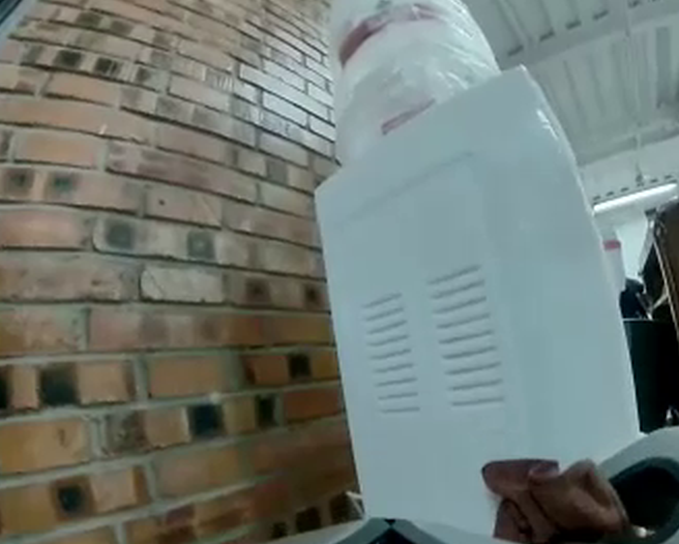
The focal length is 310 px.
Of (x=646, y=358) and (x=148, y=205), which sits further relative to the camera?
(x=646, y=358)

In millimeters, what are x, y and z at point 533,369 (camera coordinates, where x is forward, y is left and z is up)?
(196, -143, -66)

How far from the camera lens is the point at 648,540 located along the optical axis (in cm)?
6.6

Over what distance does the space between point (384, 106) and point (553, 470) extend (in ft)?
1.41

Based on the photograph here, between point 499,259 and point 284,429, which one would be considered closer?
point 499,259

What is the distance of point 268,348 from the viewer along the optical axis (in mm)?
455

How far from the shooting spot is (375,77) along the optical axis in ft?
1.36

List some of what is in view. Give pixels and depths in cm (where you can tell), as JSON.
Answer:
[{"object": "bottle", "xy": [408, 38]}, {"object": "dispenser", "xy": [450, 317], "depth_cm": 25.4}, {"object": "cloth", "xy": [551, 503], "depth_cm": 10.9}]

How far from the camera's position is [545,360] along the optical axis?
19.1cm

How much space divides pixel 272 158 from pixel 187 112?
6.65 inches

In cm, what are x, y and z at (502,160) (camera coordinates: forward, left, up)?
(24.6, -13.1, 10.0)

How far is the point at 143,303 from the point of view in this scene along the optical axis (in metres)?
0.37

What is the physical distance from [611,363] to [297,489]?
1.410 ft

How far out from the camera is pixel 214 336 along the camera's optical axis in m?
0.41

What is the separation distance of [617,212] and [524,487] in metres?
5.12

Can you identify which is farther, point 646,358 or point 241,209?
point 646,358

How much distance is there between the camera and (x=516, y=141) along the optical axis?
0.24 meters

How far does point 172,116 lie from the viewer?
1.611 feet
